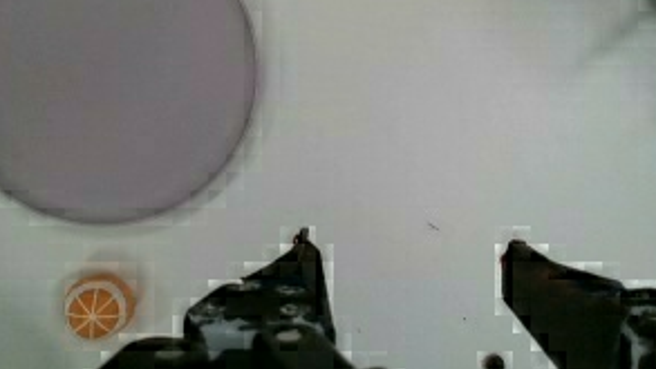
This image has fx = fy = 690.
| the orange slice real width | 5.0 centimeters |
